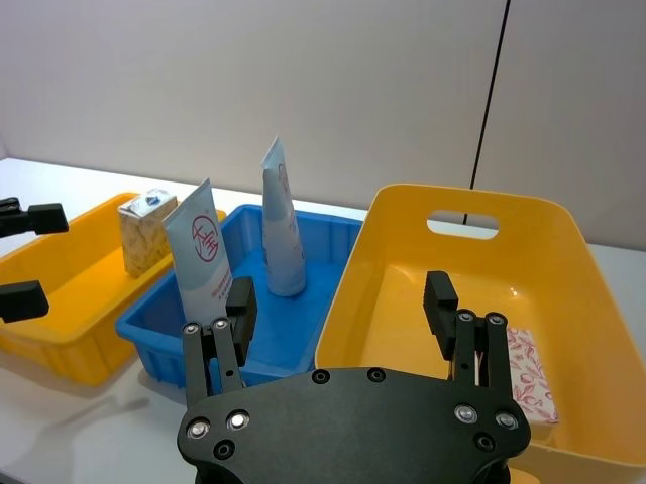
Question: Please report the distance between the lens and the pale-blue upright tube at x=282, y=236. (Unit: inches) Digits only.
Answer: 15.6

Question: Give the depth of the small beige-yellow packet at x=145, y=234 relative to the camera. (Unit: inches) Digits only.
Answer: 16.7

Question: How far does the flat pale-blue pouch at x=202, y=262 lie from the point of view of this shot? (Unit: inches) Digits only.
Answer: 12.1

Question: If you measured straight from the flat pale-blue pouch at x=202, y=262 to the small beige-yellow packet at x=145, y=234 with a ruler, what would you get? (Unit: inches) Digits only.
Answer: 6.1

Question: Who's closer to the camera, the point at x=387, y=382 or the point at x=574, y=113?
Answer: point at x=387, y=382

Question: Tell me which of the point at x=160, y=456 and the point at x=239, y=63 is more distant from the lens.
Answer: point at x=239, y=63

